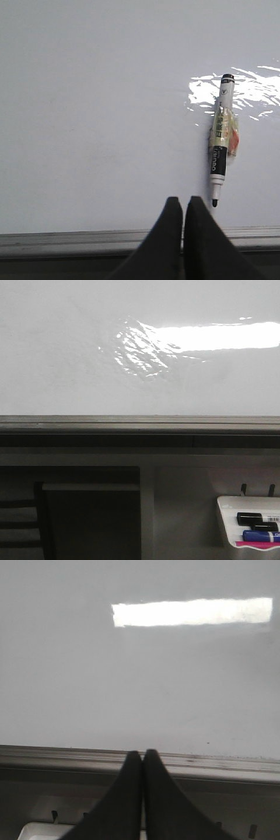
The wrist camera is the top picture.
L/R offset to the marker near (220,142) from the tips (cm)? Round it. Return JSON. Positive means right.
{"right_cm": 4}

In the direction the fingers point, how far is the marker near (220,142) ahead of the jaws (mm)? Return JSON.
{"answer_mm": 177}

